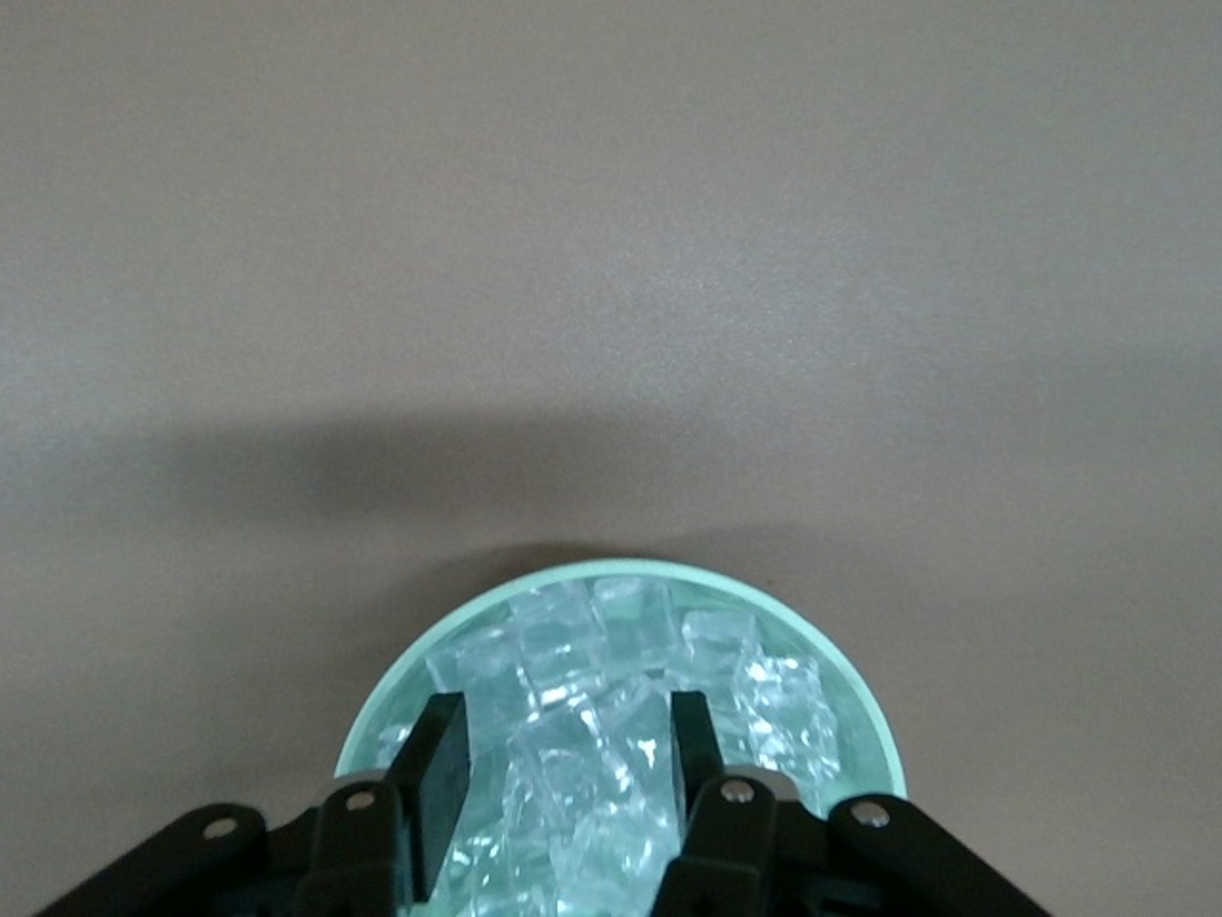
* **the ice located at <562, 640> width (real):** 2.0 cm.
